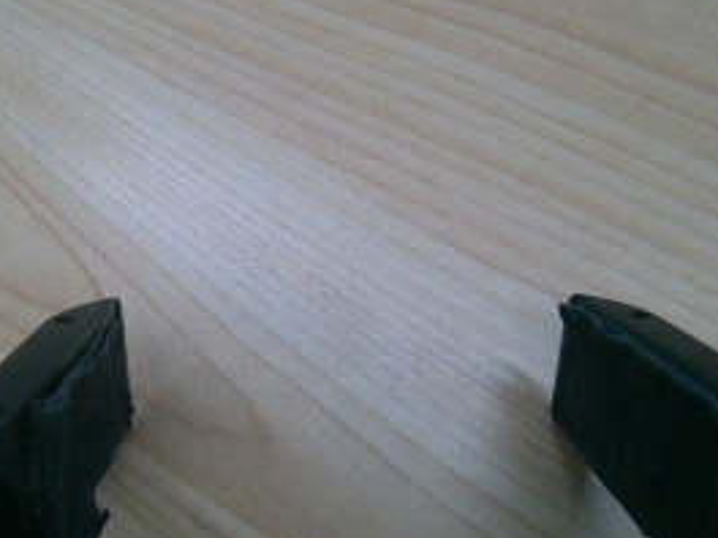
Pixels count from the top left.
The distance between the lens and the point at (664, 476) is 2.9 inches.
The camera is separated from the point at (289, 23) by 6.4 inches.
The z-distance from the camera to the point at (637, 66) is 6.4 inches.
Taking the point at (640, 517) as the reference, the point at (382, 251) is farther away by 2.0 inches.
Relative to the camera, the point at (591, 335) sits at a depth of 3.4 inches.
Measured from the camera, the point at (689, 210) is 5.5 inches away.
